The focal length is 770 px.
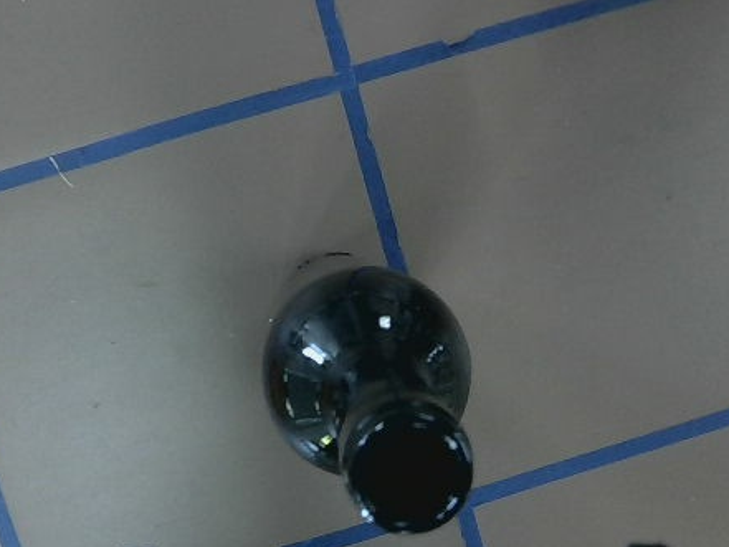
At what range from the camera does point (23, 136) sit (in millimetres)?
385

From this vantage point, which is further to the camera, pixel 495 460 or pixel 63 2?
pixel 495 460

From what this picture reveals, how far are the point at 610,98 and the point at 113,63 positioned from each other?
0.857 feet

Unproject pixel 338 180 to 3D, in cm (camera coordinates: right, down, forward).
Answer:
(-1.4, -4.9, 40.5)

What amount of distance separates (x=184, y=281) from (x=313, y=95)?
119 millimetres

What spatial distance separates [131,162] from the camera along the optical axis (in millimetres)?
392

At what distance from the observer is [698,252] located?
1.416 ft

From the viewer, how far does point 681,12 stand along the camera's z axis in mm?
419

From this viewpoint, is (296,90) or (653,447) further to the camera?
(653,447)

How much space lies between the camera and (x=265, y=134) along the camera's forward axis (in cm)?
39.9

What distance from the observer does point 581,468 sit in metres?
0.435

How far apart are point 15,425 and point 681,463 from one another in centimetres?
36.8

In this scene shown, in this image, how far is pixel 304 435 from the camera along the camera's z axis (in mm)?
248

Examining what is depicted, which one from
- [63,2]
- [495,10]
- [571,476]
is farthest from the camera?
[571,476]

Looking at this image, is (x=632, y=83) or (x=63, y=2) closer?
(x=63, y=2)

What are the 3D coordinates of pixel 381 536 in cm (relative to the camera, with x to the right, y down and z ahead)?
(0.9, 14.7, 42.5)

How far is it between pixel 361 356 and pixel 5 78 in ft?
0.861

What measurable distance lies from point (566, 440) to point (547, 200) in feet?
0.439

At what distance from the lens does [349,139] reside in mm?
404

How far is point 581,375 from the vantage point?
0.430 metres

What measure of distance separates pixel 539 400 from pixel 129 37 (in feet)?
0.956

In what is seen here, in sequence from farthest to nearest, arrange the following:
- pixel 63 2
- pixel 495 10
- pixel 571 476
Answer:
pixel 571 476 → pixel 495 10 → pixel 63 2

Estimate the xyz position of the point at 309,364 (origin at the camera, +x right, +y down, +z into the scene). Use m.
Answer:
(-0.017, 0.029, 0.244)
